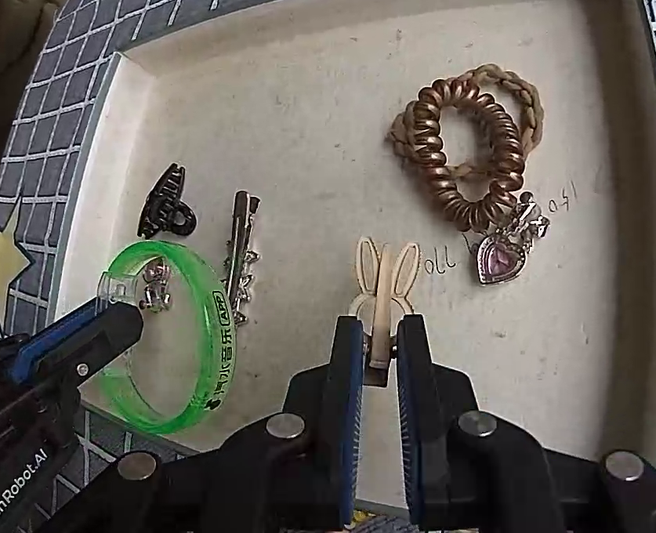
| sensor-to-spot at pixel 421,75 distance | 19.3 cm |
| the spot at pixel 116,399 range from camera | 19.8 cm |
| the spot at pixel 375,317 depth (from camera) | 13.3 cm |
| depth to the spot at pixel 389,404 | 17.6 cm |
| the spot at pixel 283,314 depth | 20.4 cm |
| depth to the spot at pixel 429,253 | 17.8 cm |
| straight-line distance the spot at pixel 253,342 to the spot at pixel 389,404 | 6.6 cm |
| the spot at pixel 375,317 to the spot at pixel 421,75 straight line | 11.6 cm |
